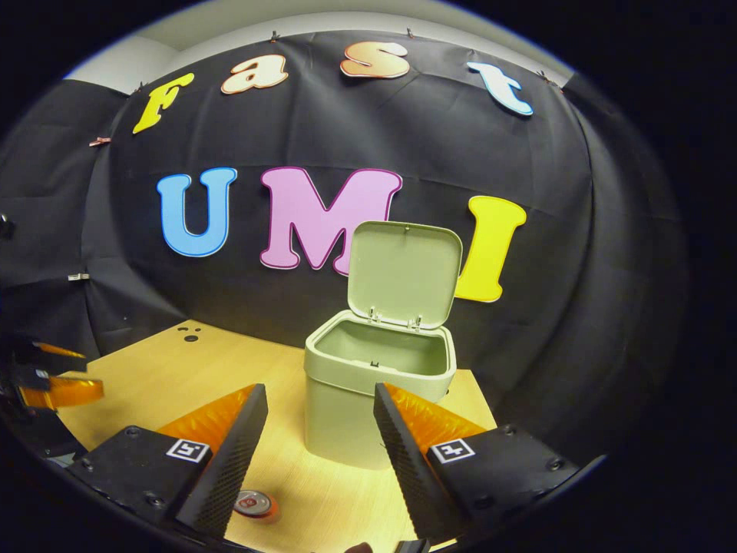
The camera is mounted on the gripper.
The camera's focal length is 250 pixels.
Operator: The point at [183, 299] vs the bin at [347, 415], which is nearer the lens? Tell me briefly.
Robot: That's the bin at [347, 415].
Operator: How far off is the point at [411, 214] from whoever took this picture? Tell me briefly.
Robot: About 21.6 inches from the camera.
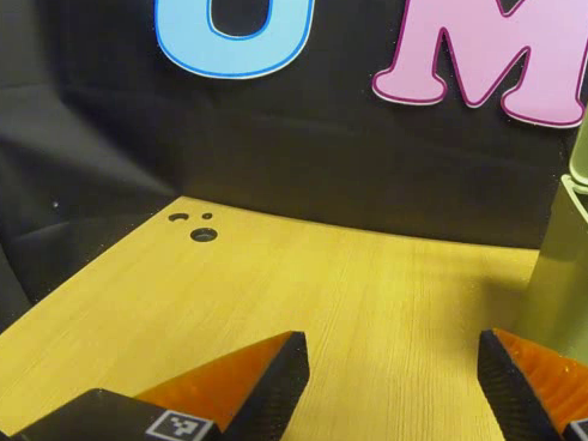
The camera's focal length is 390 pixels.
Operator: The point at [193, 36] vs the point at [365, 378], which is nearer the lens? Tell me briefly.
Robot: That's the point at [365, 378].
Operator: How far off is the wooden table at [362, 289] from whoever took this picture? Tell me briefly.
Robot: About 23.8 inches from the camera.
